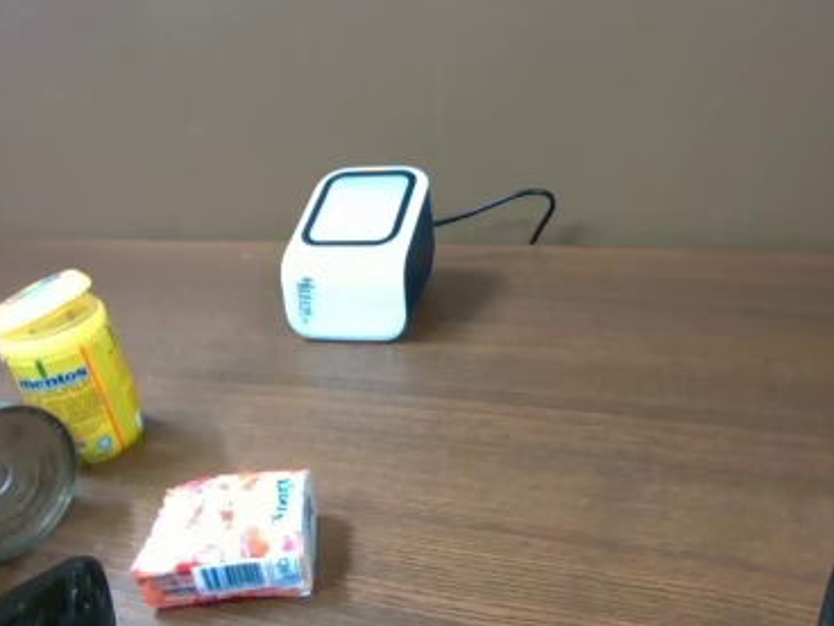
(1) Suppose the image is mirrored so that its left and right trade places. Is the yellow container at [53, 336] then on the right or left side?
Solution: right
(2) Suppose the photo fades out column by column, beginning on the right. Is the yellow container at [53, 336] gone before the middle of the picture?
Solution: no
